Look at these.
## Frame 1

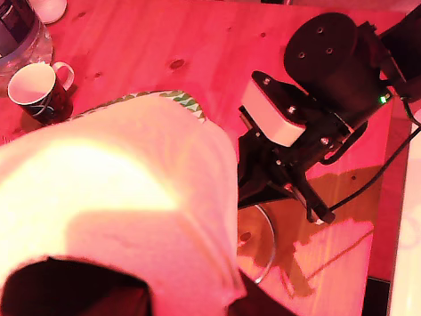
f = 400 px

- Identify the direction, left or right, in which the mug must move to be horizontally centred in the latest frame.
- Right.
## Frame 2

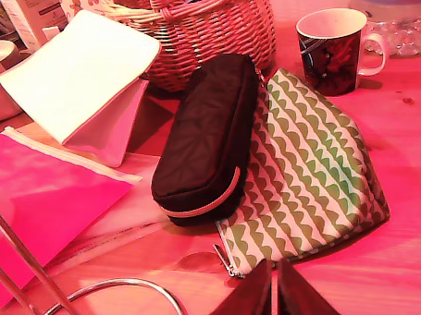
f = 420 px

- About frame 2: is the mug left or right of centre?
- Right.
